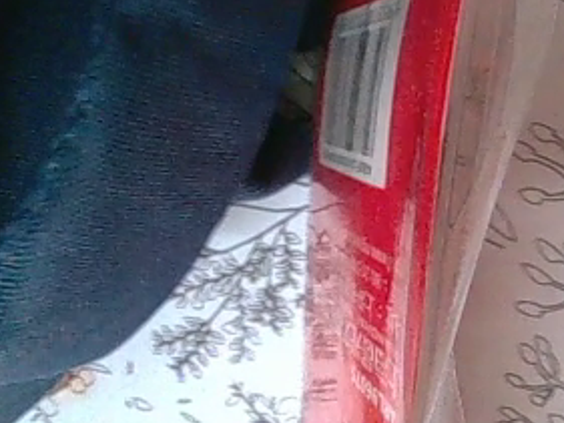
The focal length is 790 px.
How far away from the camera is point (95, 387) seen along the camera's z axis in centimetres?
21.0

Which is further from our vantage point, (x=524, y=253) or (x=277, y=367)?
(x=277, y=367)

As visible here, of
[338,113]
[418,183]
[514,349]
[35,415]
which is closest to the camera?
[418,183]

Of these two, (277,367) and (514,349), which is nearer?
(514,349)

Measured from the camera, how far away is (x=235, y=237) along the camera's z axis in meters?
0.182

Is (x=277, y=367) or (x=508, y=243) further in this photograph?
(x=277, y=367)

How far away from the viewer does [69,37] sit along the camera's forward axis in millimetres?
111

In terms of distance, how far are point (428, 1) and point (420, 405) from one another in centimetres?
5.6

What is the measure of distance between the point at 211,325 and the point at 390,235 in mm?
88

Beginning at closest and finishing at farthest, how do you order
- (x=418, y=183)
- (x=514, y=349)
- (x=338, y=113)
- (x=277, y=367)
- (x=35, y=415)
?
(x=418, y=183)
(x=338, y=113)
(x=514, y=349)
(x=277, y=367)
(x=35, y=415)

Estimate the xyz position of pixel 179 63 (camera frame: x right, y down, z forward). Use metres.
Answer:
(-0.014, -0.021, 0.112)

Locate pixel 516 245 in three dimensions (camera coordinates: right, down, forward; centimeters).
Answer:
(4.7, 0.7, 15.2)

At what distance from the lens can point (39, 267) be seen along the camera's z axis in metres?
0.122

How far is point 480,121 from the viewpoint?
0.146m

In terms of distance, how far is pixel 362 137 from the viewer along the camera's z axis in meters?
0.123

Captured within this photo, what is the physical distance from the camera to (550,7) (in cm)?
14.1

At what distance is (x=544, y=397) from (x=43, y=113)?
0.108 metres

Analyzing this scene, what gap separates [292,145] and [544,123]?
51mm

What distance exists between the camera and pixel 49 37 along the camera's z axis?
11.3 centimetres

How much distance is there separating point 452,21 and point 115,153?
5.0 cm

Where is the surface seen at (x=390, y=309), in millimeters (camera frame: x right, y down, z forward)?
(15, 14, 110)

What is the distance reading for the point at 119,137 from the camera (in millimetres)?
113

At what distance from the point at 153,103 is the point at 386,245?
1.51 inches
